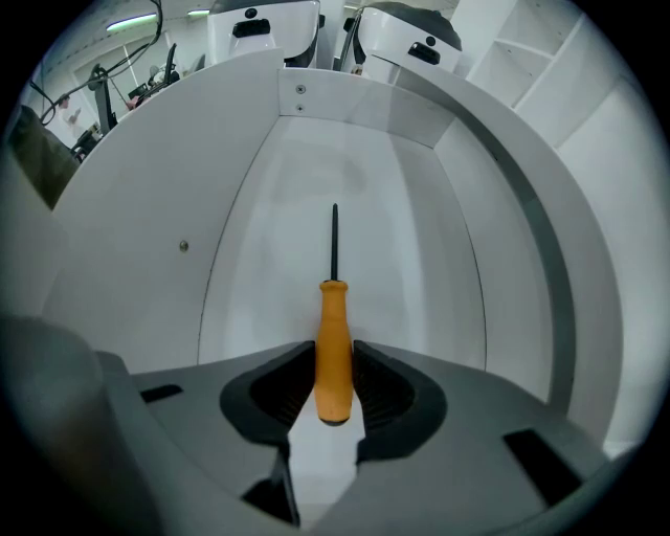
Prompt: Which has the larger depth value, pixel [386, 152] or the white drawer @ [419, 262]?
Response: pixel [386, 152]

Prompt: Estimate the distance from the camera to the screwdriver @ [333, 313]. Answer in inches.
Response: around 4.1 inches

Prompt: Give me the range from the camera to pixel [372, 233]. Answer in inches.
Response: around 5.6 inches

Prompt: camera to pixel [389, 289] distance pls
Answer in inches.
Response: around 5.1 inches

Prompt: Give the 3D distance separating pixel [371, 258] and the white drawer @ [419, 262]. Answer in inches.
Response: around 2.0 inches

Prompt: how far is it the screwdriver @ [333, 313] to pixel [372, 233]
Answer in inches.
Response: around 3.2 inches

